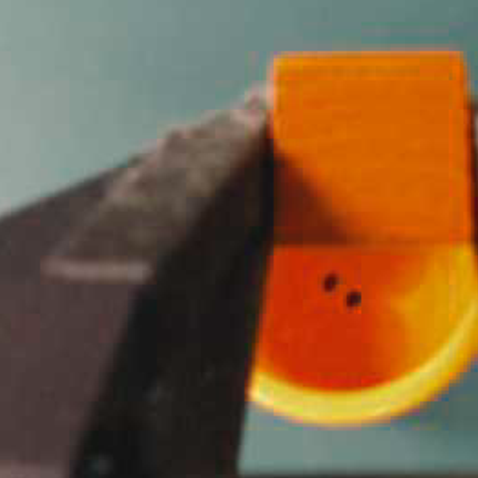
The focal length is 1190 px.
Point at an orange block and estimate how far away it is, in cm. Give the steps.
Pixel: (367, 148)
Opposite edges: (274, 237), (473, 237)
Span in the image = 473 - 274 = 199 px
True span ≈ 2.3 cm
Depth = focal length × true span / span in the image = 1190 × 2.3 / 199 = 13.8 cm
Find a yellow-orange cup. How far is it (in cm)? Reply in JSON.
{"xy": [363, 338], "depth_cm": 22.9}
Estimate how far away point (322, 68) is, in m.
0.141
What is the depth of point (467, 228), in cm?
13.6
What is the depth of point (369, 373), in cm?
21.5
